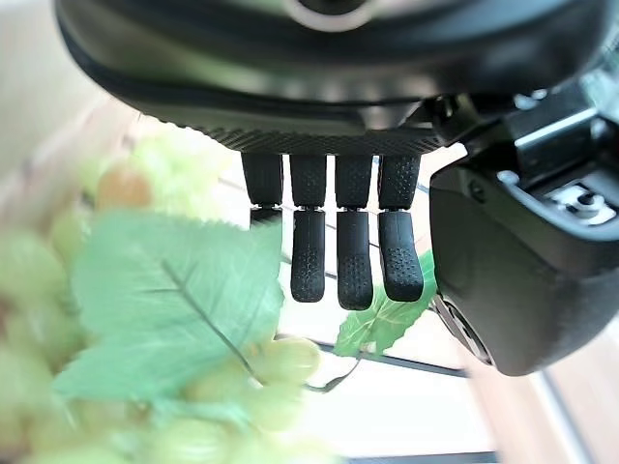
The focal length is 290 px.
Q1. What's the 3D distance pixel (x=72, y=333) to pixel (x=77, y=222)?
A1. 7.0 cm.

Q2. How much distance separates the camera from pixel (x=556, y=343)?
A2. 6.4 cm.

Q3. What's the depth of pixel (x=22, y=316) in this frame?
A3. 12.5 cm.

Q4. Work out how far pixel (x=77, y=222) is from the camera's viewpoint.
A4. 16.9 cm.

